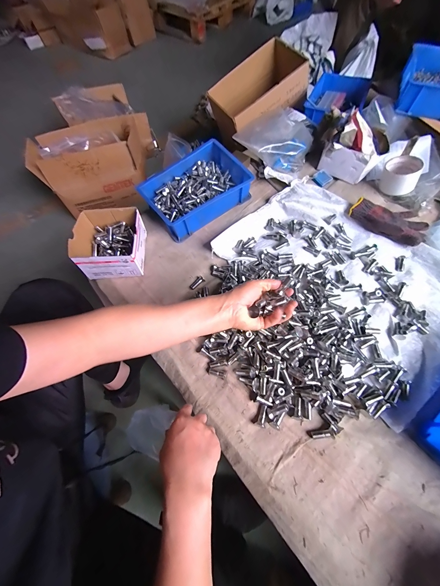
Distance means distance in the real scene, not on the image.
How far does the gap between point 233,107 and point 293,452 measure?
3.944ft

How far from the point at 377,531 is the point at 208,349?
36.4 cm

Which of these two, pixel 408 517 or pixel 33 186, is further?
pixel 33 186

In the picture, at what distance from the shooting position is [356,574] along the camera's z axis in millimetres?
317

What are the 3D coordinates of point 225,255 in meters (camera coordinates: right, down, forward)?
(0.012, -0.092, 0.573)

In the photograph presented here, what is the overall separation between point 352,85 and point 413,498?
1189 millimetres

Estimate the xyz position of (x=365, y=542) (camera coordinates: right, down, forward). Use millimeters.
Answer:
(206, 355, 332)

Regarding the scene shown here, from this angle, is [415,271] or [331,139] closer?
[415,271]

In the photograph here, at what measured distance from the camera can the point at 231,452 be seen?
397mm

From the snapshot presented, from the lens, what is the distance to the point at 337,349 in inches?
16.95

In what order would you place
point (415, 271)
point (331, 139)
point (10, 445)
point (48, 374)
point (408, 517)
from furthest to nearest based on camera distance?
point (331, 139) > point (415, 271) > point (408, 517) > point (48, 374) > point (10, 445)

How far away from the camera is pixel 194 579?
0.222m

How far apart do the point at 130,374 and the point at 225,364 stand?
1.182 feet

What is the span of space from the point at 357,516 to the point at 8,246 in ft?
5.206

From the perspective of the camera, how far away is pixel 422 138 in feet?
2.091

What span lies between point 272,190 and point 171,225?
0.334m

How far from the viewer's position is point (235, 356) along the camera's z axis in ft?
1.466

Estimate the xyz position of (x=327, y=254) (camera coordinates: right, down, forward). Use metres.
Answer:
(0.257, -0.093, 0.559)

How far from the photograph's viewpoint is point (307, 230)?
598mm

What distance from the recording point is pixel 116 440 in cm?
64.5

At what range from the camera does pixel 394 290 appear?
1.664 feet

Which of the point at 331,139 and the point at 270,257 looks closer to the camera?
the point at 270,257

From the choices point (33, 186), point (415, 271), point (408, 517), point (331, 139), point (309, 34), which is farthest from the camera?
point (33, 186)
